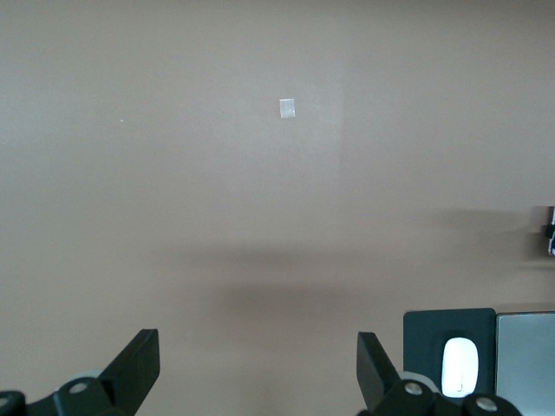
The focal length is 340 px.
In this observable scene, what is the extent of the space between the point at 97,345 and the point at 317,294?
411 mm

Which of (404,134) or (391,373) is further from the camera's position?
(404,134)

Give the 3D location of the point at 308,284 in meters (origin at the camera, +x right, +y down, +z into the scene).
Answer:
(0.049, 0.127, 0.587)

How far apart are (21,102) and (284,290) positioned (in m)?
0.550

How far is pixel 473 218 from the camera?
56.9cm

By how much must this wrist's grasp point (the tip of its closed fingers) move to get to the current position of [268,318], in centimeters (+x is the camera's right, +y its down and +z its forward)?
(-1.1, 12.7, 43.1)

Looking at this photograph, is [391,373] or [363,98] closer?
[391,373]

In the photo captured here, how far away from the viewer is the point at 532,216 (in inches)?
22.29

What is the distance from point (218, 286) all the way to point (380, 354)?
493mm

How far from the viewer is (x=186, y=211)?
1.895 ft

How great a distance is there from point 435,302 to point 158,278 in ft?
1.605

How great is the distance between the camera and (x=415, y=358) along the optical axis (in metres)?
0.595

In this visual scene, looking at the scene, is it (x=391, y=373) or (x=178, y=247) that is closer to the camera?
(x=391, y=373)

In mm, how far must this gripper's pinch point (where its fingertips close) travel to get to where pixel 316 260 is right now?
425

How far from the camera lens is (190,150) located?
1.857 ft

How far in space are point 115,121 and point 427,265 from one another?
23.04 inches

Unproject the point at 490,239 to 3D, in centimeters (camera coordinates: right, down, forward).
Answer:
(36.0, 4.8, 57.2)

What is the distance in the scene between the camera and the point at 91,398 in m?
0.100

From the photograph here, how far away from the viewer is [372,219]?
0.573 meters

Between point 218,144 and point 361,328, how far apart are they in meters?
0.406

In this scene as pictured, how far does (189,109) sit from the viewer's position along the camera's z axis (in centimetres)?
55.8

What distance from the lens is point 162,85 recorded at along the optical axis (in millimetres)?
554

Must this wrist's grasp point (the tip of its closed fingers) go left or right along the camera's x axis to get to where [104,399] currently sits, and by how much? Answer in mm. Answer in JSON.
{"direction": "left", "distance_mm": 42}

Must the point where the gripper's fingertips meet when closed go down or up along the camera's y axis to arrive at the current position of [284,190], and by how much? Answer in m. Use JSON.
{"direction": "up", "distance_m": 0.099}

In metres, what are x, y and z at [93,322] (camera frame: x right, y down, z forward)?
(-0.338, 0.201, 0.603)
